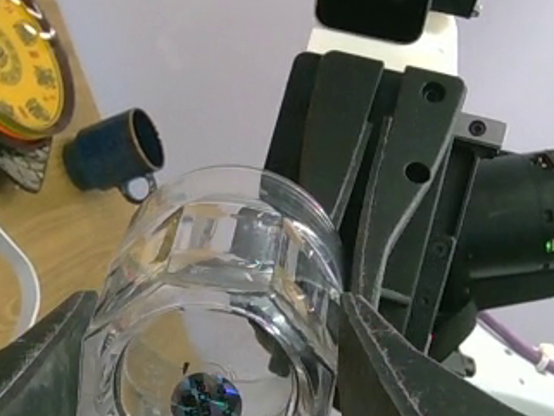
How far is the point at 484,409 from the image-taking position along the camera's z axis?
8.5 centimetres

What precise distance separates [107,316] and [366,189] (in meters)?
0.10

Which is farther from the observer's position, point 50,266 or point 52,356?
point 50,266

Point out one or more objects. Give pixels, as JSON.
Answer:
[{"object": "glass", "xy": [213, 365]}]

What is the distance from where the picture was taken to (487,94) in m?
0.70

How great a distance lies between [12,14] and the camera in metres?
0.56

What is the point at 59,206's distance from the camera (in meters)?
0.60

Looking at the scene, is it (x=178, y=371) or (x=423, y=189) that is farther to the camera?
(x=423, y=189)

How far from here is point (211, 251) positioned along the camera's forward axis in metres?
0.14

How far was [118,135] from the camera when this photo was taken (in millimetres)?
612

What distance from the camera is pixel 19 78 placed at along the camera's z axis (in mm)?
542

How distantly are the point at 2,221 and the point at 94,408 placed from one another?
0.43m

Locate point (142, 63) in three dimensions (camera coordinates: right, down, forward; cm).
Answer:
(-15.3, -16.4, 76.4)

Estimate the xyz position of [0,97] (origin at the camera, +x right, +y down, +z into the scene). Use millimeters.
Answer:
(-210, -84, 507)

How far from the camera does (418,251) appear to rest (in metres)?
0.23

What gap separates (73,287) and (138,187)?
7.91 inches

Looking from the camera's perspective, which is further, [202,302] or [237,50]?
[237,50]

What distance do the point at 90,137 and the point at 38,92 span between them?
0.260 ft
